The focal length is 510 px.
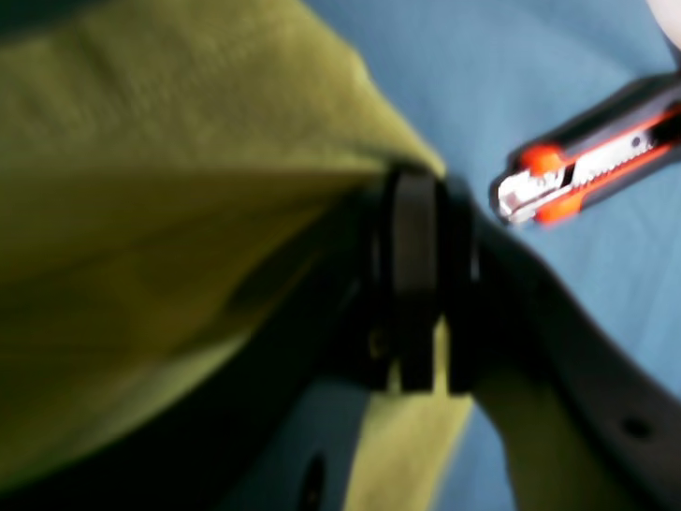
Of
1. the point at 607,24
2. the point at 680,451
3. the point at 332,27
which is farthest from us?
the point at 607,24

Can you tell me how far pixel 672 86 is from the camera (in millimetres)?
189

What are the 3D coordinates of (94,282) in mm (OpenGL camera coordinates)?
(-54, -6, -128)

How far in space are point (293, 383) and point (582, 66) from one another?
181 mm

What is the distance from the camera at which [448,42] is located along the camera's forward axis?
0.535 feet

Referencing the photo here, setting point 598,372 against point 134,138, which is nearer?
point 598,372

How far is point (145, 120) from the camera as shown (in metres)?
0.119

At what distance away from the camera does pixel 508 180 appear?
0.181m

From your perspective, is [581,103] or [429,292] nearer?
[429,292]

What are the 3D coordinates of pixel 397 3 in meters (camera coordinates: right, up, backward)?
(0.017, 0.077, -0.153)

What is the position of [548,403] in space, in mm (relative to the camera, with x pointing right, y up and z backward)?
(27, -19, -63)

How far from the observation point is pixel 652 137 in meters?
0.195

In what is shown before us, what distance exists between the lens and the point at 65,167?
11.7cm

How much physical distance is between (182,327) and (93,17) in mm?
72

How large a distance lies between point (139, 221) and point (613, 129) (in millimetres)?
168

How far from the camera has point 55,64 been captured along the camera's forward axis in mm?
113

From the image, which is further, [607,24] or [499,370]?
[607,24]

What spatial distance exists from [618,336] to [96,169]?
9.21 inches

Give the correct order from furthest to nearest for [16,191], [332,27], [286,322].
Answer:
[332,27], [16,191], [286,322]

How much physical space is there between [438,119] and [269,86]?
0.224 ft

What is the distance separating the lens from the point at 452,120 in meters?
0.172

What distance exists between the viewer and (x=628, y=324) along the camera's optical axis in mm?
241

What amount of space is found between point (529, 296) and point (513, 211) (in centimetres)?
11.7
